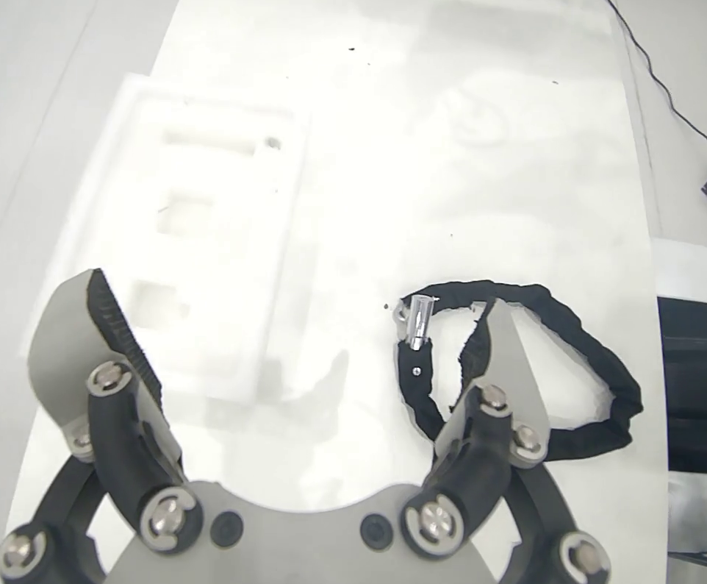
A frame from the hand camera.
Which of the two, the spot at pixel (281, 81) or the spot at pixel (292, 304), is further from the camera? the spot at pixel (281, 81)
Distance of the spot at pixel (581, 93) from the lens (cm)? about 46.5cm
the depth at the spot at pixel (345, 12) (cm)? about 44.3cm
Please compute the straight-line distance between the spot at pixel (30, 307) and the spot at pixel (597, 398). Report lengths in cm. about 117.5cm
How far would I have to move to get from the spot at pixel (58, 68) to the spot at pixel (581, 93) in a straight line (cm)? about 144.8cm
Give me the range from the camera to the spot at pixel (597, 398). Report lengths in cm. about 36.1cm
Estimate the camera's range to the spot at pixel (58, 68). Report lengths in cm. about 97.9cm
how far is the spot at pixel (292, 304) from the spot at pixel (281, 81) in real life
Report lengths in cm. about 27.3cm
